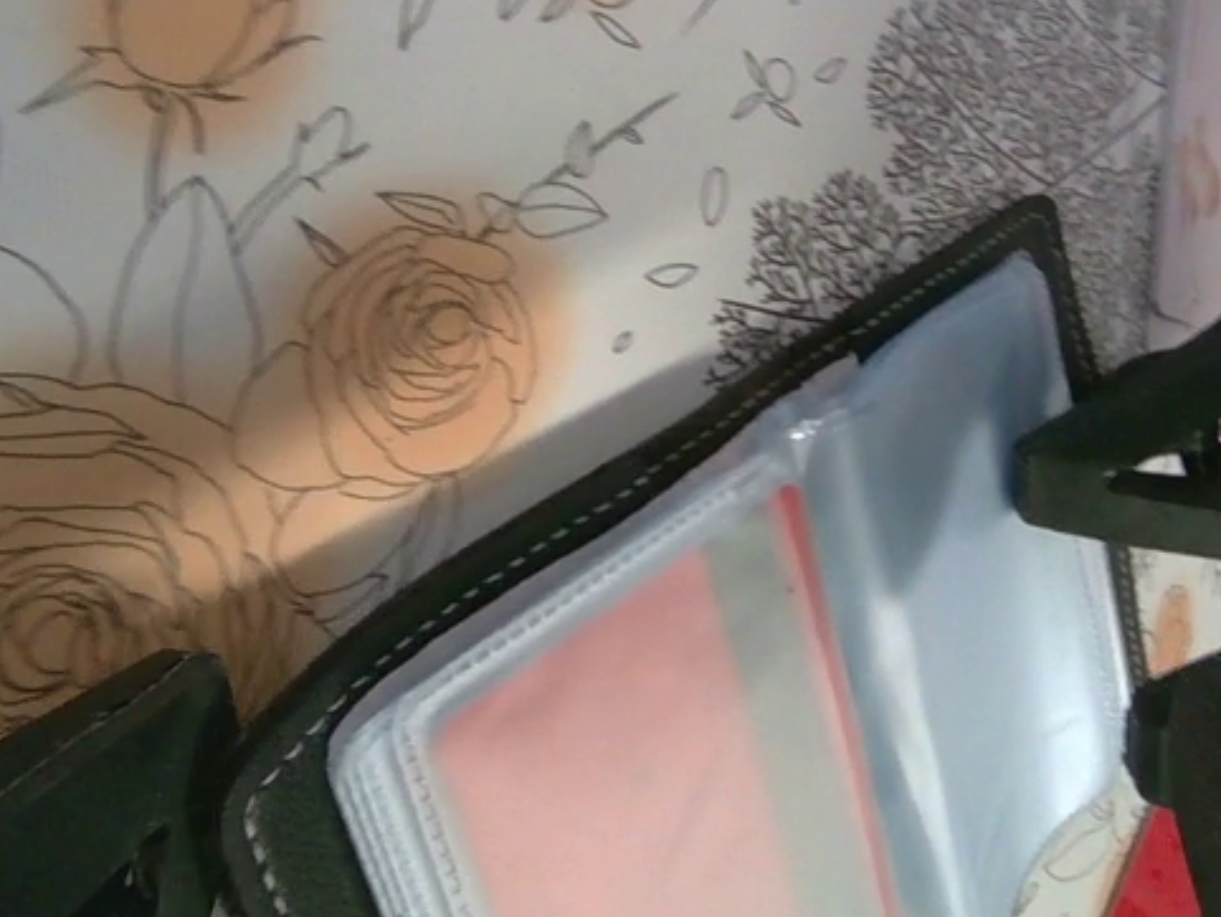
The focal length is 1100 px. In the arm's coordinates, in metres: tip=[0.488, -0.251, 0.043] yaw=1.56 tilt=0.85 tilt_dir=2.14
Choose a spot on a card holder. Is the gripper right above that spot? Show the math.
Card holder: at (900, 670)
Where the gripper would land: (556, 656)
Error right in the image ≈ 0.059 m
Error up in the image ≈ -0.016 m
Image right, in the arm's axes = (cos(yaw), sin(yaw)) = (cos(1.56), sin(1.56)) = (0.011, 1.000)
Image up, in the arm's axes = (-sin(yaw), cos(yaw)) = (-1.000, 0.011)
Move = error right × image right + error up × image up = 0.059 × (0.011, 1.000) + (-0.016) × (-1.000, 0.011) = (0.017, 0.059) m
Target = tip + move = (0.488, -0.251) + (0.017, 0.059) = (0.505, -0.192) m
Distance to move = √(0.017² + 0.059²) = 0.061 m
Lined up (within 0.02 m)? 0.061 ≥ 0.02, so no
